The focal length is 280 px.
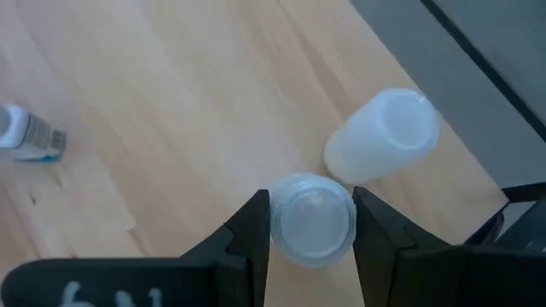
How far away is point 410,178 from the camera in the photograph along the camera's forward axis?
6.68 inches

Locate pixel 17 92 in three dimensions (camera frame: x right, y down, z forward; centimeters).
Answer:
(-28.0, -6.8, 29.6)

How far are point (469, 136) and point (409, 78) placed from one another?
1.348 meters

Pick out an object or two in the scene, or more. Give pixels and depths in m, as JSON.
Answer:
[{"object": "white bottle", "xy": [381, 136], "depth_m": 0.112}, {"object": "pale-blue bottle", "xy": [311, 217], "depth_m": 0.094}]

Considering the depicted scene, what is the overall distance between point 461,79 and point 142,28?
1577 millimetres

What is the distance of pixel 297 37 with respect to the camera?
187 mm

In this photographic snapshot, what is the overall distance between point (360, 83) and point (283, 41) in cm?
5.8

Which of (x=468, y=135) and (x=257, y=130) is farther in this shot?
(x=468, y=135)

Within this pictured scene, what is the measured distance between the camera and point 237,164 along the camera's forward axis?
15.8 cm

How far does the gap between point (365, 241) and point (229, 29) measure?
0.520 feet

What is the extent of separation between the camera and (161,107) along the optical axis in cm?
16.1

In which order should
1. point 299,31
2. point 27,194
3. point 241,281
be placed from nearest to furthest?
point 241,281 → point 299,31 → point 27,194

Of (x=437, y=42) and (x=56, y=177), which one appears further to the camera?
(x=437, y=42)

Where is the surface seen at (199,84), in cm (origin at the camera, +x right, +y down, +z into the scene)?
(-4.7, -4.3, 16.8)

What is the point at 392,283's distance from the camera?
6.4 centimetres

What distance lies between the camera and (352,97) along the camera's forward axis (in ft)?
0.589

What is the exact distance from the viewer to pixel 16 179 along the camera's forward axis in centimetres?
27.3

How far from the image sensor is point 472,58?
1409 mm
